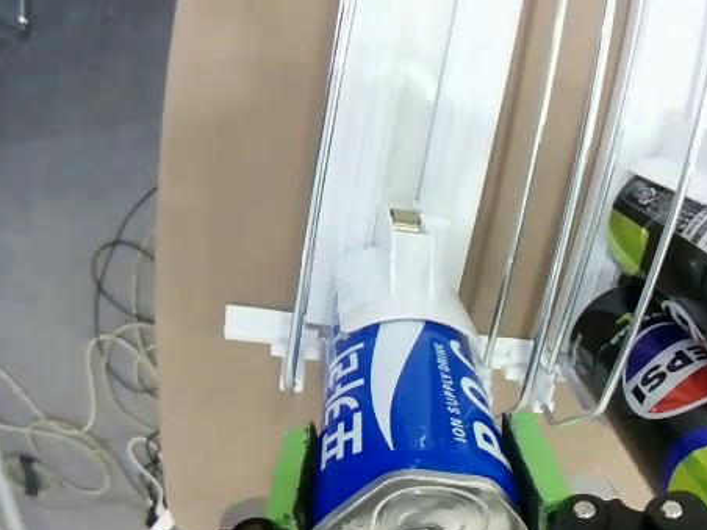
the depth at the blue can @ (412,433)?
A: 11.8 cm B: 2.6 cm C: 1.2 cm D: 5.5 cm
A

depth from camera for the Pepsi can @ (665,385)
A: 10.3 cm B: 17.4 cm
B

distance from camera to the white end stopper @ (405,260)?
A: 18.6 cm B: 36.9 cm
A

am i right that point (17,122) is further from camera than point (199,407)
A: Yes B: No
A

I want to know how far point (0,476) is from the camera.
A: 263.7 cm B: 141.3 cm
B

